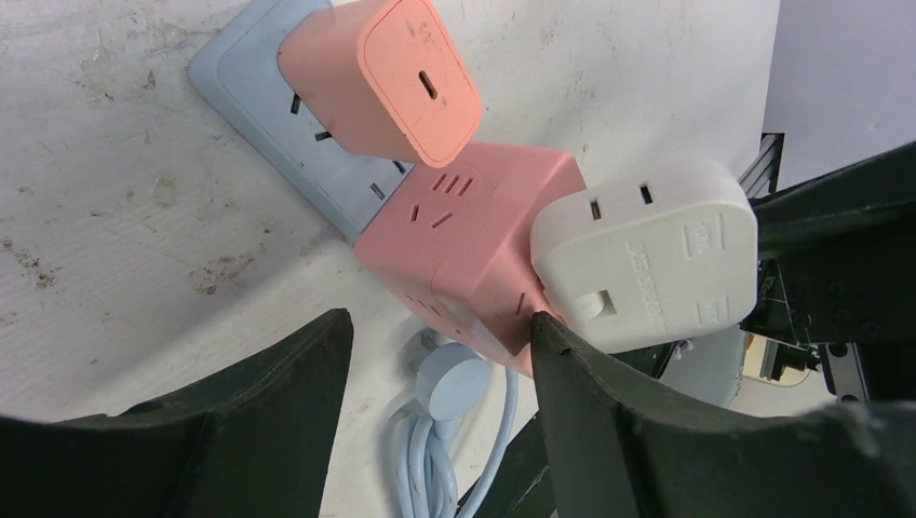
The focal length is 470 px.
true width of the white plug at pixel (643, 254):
6 centimetres.
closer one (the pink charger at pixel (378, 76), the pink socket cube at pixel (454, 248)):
The pink charger.
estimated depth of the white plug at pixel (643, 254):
13 centimetres.
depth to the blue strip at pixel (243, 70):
14 centimetres.
